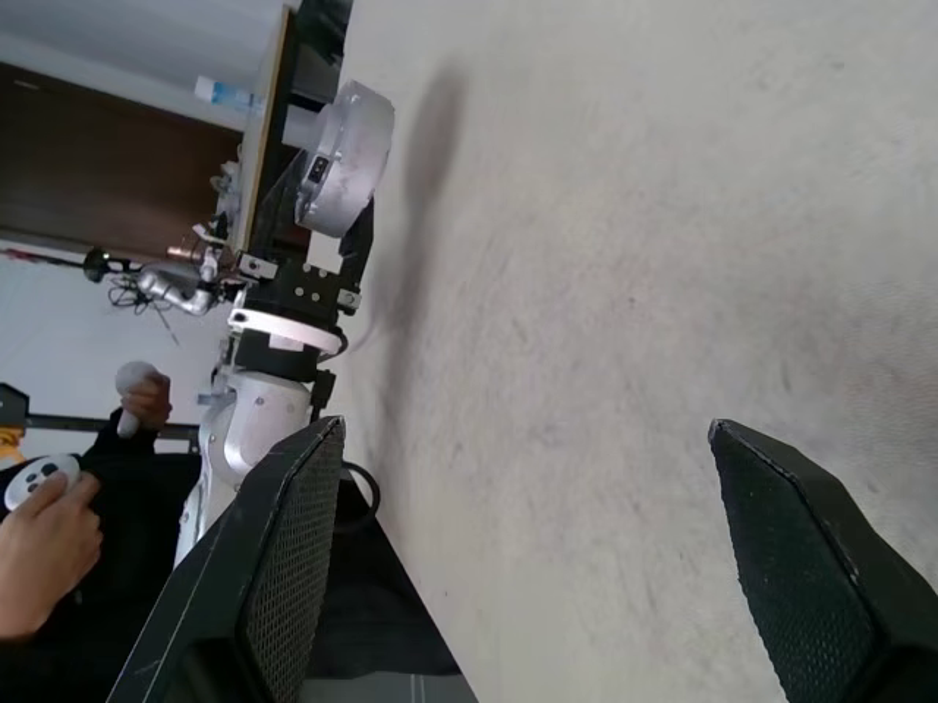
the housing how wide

Around 4.1 cm.

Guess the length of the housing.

Around 8.7 cm.

